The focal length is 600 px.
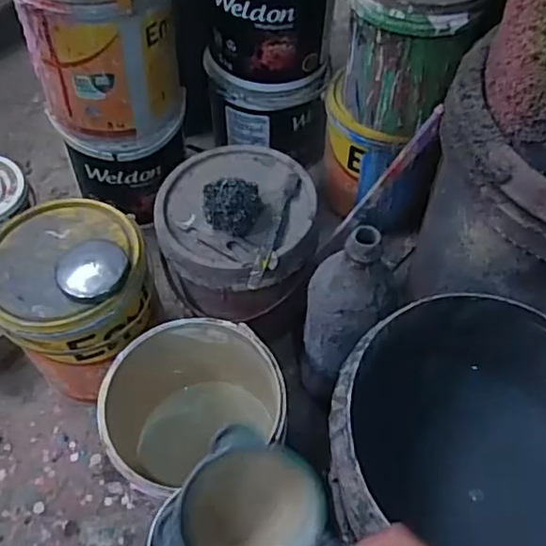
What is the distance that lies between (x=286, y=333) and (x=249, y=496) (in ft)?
1.629

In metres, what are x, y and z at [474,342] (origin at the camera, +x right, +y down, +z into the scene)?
(0.219, 0.075, 0.640)

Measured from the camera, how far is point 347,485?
49.6 centimetres

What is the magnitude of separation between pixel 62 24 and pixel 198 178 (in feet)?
0.719

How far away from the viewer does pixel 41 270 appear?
26.30 inches

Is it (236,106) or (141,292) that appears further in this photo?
(236,106)

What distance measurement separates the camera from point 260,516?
32.4 centimetres

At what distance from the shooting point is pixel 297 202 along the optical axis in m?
0.706

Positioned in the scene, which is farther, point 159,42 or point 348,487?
point 159,42

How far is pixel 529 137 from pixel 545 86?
0.156ft

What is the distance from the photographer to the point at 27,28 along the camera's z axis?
0.686 m

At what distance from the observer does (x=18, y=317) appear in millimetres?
631

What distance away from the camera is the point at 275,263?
64.6 centimetres

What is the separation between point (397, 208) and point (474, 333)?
0.306 metres

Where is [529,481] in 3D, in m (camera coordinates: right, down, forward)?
(0.264, 0.214, 0.605)

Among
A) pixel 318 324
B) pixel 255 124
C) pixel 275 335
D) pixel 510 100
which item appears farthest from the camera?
pixel 255 124

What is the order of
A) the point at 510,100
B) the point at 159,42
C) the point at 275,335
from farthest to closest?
the point at 275,335
the point at 159,42
the point at 510,100

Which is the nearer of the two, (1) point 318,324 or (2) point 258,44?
(1) point 318,324

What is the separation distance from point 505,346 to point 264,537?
0.399 m

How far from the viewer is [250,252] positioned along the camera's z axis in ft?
2.158

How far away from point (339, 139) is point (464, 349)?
35.2 cm

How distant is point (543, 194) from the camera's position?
48.9 centimetres

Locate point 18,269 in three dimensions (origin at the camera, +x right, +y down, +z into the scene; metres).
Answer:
(-0.282, -0.003, 0.671)
